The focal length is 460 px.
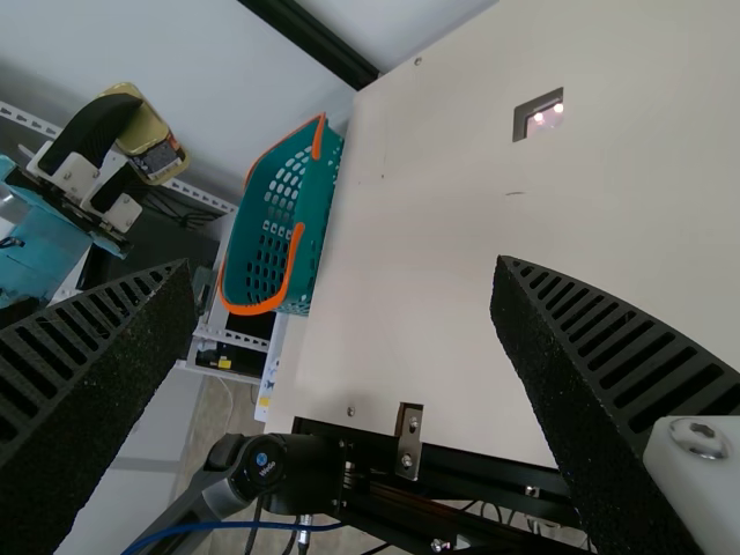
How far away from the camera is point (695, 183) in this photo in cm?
37.4

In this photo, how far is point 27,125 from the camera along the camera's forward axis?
1068 mm

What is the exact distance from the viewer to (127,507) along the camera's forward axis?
238.1cm

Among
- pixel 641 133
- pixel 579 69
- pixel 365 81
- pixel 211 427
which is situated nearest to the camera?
pixel 641 133

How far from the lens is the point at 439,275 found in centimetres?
56.2

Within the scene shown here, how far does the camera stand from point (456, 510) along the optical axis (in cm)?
46.9

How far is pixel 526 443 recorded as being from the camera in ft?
1.357

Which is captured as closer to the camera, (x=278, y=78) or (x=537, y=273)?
(x=537, y=273)

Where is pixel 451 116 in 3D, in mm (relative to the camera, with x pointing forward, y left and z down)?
(639, -114, -227)

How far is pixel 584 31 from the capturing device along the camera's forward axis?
50.9 centimetres

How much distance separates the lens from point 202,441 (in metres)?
2.525

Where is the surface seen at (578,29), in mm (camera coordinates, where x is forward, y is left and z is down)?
(516, -239, -284)

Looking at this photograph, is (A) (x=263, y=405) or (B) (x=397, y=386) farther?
(A) (x=263, y=405)

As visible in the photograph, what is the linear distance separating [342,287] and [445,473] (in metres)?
0.323

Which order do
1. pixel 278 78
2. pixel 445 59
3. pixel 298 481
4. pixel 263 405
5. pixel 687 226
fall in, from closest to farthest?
1. pixel 687 226
2. pixel 298 481
3. pixel 445 59
4. pixel 278 78
5. pixel 263 405

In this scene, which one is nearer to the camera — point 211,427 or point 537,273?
point 537,273

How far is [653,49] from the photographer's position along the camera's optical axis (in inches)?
17.31

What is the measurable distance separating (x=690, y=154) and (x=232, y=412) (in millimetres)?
2347

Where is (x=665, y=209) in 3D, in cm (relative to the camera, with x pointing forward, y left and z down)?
(38.6, -25.3, -5.8)

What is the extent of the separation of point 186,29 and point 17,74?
0.543 m

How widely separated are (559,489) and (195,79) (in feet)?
3.410

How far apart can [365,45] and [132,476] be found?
2515 mm

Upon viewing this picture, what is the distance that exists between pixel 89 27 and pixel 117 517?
239.8 cm
